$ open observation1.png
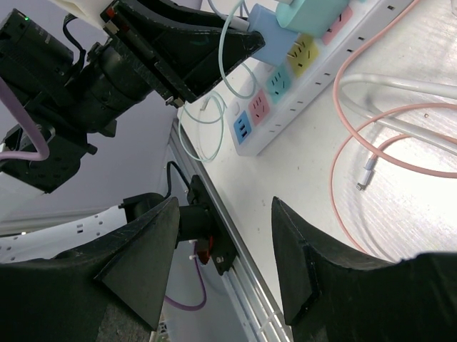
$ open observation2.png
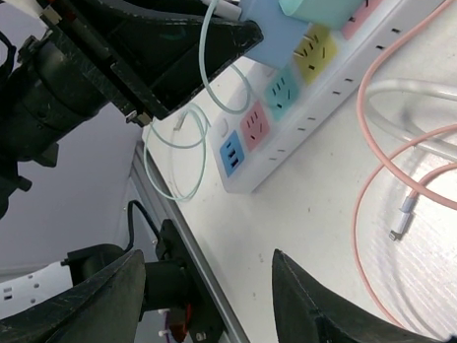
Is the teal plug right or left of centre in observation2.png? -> right
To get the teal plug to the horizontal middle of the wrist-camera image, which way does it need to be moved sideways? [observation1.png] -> left
